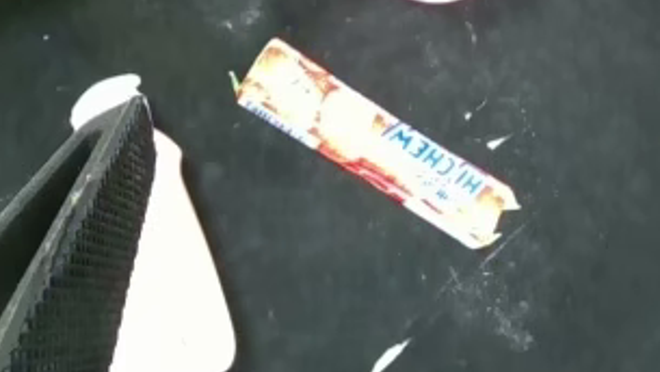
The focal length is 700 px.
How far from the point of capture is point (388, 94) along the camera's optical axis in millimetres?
323

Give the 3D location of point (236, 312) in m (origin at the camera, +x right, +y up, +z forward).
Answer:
(-0.036, -0.049, 0.277)

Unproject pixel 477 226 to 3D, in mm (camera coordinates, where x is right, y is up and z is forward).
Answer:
(64, -17, 301)

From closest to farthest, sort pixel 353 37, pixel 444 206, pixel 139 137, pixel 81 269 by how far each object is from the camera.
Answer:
pixel 81 269
pixel 139 137
pixel 444 206
pixel 353 37

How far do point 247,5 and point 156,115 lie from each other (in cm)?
6.8

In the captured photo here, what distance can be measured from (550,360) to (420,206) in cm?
9.0

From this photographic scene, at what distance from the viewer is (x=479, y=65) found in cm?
34.4

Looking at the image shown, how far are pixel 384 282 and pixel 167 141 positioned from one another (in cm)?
10.6

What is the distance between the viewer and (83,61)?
0.284 m

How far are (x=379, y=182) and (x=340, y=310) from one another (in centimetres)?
5.7

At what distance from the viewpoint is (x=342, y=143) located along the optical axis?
29.4cm

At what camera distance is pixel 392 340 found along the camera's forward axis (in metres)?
0.293

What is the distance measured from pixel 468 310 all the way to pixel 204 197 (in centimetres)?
12.3

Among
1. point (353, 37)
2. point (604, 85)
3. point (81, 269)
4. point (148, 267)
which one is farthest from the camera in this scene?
point (604, 85)

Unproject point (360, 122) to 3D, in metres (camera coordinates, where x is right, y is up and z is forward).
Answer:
(0.013, 0.027, 0.293)

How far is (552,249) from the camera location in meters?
0.329

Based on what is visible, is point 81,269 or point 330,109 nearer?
point 81,269

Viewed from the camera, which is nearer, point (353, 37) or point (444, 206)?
point (444, 206)

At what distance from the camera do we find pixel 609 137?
35.7 centimetres

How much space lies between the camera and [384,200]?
309 millimetres

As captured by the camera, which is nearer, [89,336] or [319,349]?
[89,336]

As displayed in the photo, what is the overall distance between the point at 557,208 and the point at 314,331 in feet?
0.444

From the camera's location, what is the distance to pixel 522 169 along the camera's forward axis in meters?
0.336
